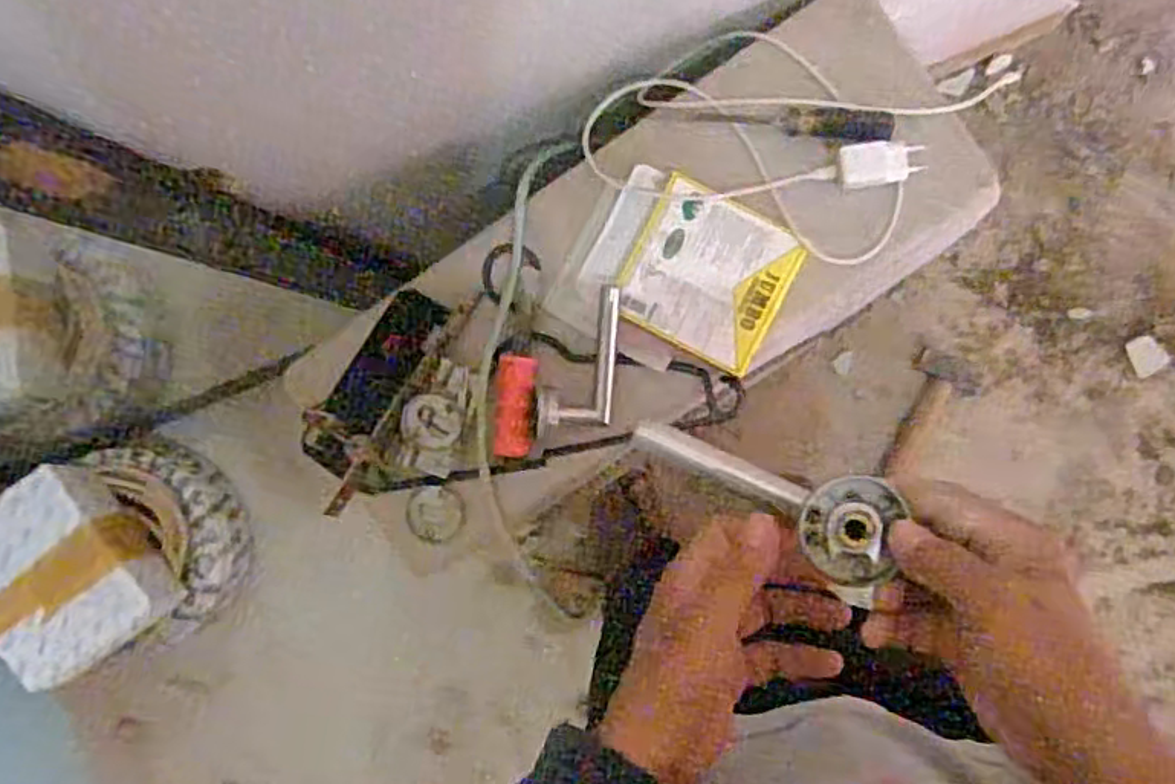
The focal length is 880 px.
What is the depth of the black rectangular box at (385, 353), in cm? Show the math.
Opposite edges: (429, 296), (342, 425)
Physical size ≈ 13.6 cm
Size in the image = √((429 − 342)² + (425 − 296)²) = 156 px
Depth = focal length × physical size / size in the image = 880 × 13.6 / 156 = 76.7 cm
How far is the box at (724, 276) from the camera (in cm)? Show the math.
Opposite edges: (632, 244), (777, 319)
Physical size ≈ 14.4 cm
Size in the image = √((777 − 632)² + (319 − 244)²) = 163 px
Depth = focal length × physical size / size in the image = 880 × 14.4 / 163 = 77.7 cm
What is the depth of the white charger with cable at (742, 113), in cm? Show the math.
Opposite edges: (577, 146), (1022, 69)
Physical size ≈ 40.8 cm
Size in the image = √((1022 − 577)² + (146 − 69)²) = 452 px
Depth = focal length × physical size / size in the image = 880 × 40.8 / 452 = 79.4 cm
